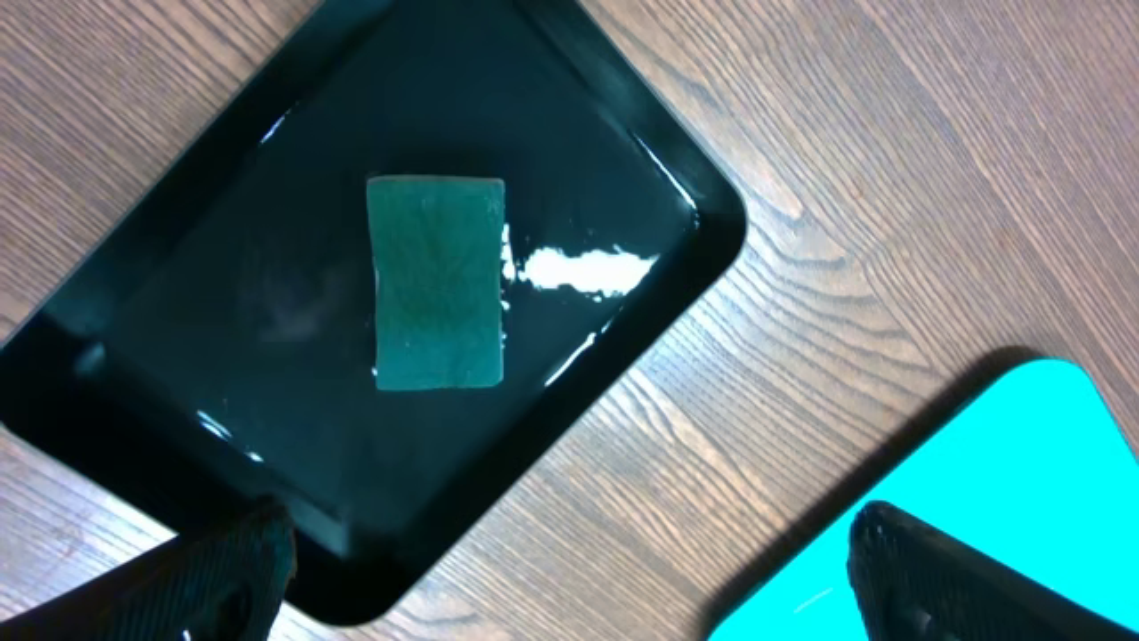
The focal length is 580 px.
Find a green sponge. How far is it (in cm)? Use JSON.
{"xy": [440, 278], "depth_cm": 24.4}
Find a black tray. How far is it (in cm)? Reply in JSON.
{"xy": [678, 196], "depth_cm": 28.9}
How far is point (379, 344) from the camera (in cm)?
24.5
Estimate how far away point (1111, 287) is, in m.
0.35
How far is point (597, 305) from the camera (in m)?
0.29
